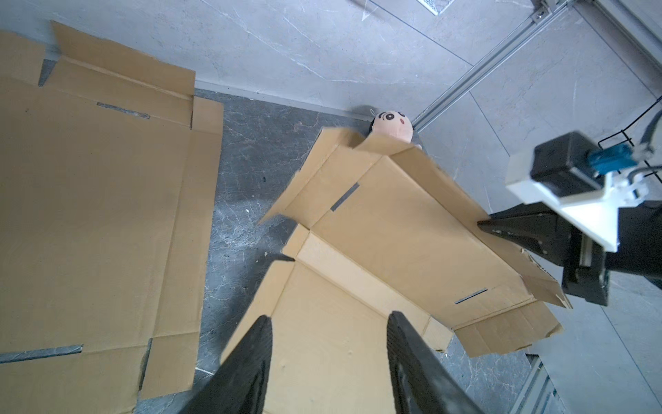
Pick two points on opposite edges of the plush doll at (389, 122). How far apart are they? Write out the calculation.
Actual size ~ 10.1 cm
Edge pixels: (374, 118), (413, 130)
Apparent size = sqrt((413 - 374)**2 + (130 - 118)**2) = 41 px
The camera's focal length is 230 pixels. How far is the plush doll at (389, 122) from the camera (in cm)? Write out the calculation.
Distance from the camera = focal length * actual size / apparent size = 230 * 10.1 / 41 = 56.7 cm
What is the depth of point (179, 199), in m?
0.315
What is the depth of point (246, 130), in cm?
42.2
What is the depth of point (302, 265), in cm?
36.5
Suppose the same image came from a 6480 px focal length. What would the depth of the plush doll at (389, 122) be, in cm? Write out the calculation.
Distance from the camera = focal length * actual size / apparent size = 6480 * 10.1 / 41 = 1596.3 cm
